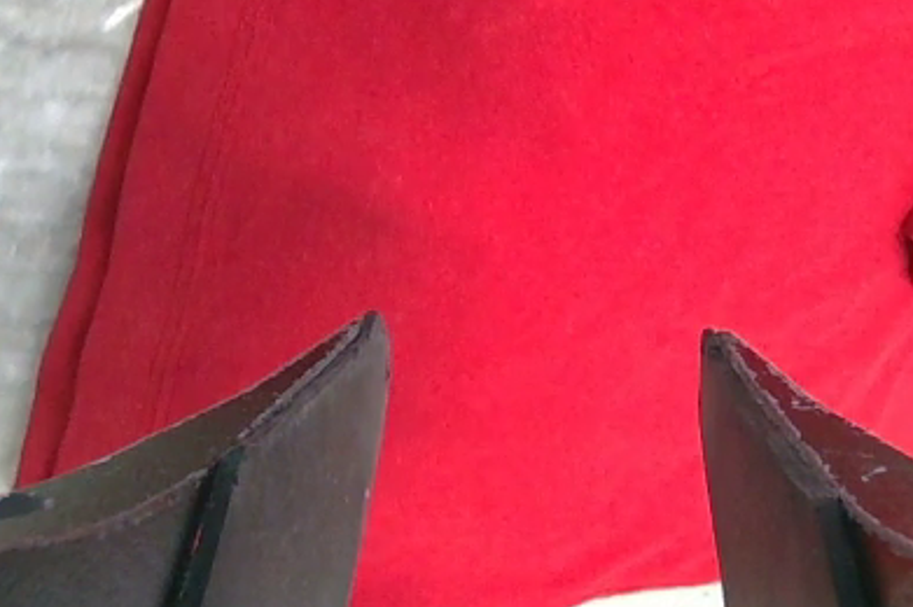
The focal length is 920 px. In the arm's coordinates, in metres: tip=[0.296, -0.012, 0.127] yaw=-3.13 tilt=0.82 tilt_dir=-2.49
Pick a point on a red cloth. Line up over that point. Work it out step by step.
Red cloth: pixel (610, 15)
Spot straight below the gripper: (259, 156)
Offset right in the image ≈ 0.114 m
Offset up in the image ≈ 0.022 m
Image right, in the arm's axes = (cos(yaw), sin(yaw)) = (cos(-3.13), sin(-3.13)) = (-1.000, -0.012)
Image up, in the arm's axes = (-sin(yaw), cos(yaw)) = (0.012, -1.000)
Move = offset right · image right + offset up · image up = 0.114 · (-1.000, -0.012) + 0.022 · (0.012, -1.000) = (-0.114, -0.023) m
Goal = tip + move = (0.296, -0.012) + (-0.114, -0.023) = (0.182, -0.035) m
Distance to move = √((-0.114)² + (-0.023)²) = 0.116 m
Lined up to begin with (within 0.02 m)? 0.116 ≥ 0.02, so no
